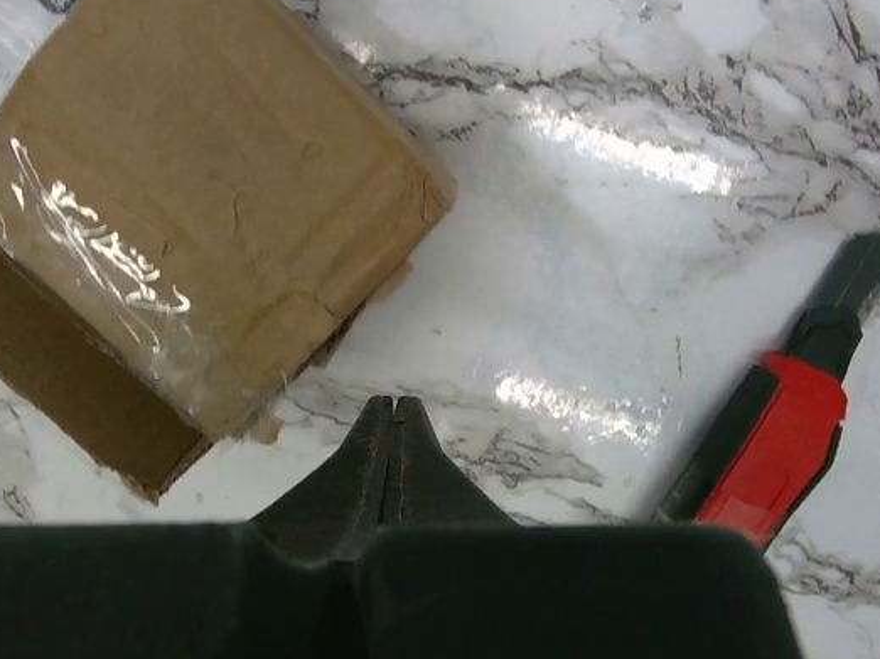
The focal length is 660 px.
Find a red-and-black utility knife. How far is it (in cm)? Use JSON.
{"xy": [766, 450], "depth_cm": 19.4}
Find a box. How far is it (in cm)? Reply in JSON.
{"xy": [193, 196], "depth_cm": 12.4}
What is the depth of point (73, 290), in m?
0.131
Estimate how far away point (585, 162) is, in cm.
19.2
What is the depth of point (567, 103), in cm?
18.7
